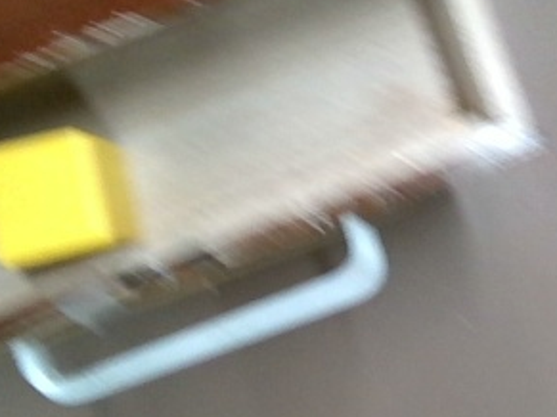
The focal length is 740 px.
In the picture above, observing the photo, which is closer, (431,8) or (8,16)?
(8,16)

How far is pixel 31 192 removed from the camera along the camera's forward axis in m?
0.34

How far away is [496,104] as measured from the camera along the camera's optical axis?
32.4cm

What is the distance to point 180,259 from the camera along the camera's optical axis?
0.33 meters

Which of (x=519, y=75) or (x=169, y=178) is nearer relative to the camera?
(x=169, y=178)

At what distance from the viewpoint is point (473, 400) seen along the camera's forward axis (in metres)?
0.47

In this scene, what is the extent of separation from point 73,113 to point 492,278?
0.27 meters

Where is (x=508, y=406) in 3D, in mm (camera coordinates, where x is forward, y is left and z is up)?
(462, -148, -129)

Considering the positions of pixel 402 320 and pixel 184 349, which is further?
pixel 402 320

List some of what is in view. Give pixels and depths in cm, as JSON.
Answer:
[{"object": "handle", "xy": [201, 341], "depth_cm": 38.5}]

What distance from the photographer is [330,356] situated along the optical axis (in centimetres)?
48.1

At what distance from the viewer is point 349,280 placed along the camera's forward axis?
342mm

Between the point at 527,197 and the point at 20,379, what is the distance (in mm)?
349

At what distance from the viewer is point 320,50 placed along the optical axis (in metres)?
0.37

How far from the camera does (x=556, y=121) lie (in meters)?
0.47

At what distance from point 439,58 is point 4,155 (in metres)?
0.20

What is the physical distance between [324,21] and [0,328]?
0.21m

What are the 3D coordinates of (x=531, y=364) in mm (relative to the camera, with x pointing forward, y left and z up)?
(461, -164, -102)
